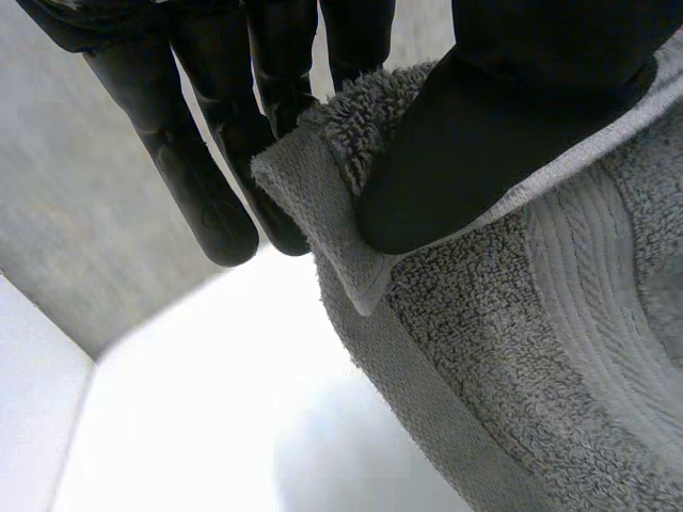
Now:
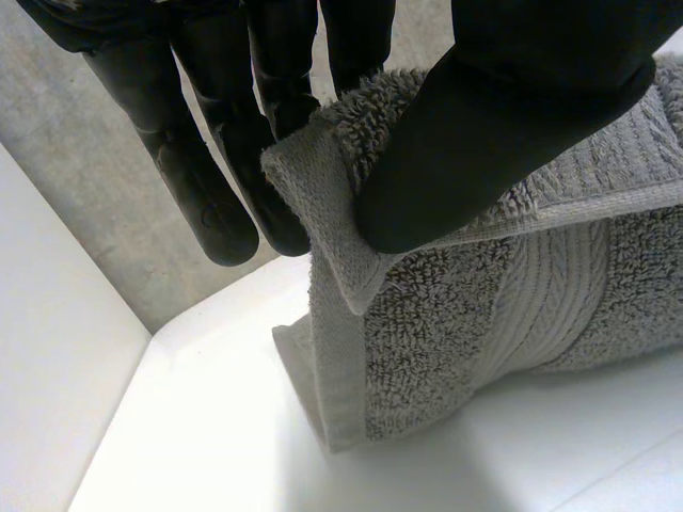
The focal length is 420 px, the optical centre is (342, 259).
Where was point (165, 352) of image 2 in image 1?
[114, 385]
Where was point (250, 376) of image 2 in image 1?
[206, 416]
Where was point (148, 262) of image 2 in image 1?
[85, 290]
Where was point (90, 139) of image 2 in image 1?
[6, 167]
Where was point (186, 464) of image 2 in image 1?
out of view
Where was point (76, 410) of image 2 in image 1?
[26, 465]
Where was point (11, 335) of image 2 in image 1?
out of view
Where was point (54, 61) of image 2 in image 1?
out of view
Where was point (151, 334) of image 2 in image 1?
[94, 362]
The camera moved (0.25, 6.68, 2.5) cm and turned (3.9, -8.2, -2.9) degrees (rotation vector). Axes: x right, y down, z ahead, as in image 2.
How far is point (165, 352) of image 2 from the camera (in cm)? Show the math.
Match in image 1: (114, 385)
Lens distortion: small
Corrected for the turn = (114, 385) rotated by (-3.9, 8.2, 2.9) degrees = (176, 398)
Shift in y = 398 - 352 = 46 px
Pixels from centre = 398 - 259 = 139 px
Depth = (focal length * move down - pixels from centre * move ahead) / shift = (420 * 6.68 - 139 * 2.5) / 46 = (2805.6 - 347.5) / 46 = 2458.1 / 46 = 53.4 cm
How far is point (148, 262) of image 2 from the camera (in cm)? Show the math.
Match in image 1: (85, 290)
Lens distortion: small
Corrected for the turn = (85, 290) rotated by (-3.9, 8.2, 2.9) degrees = (158, 305)
Shift in y = 305 - 262 = 43 px
Pixels from centre = 305 - 259 = 46 px
Depth = (focal length * move down - pixels from centre * move ahead) / shift = (420 * 6.68 - 46 * 2.5) / 43 = (2805.6 - 115) / 43 = 2690.6 / 43 = 62.6 cm
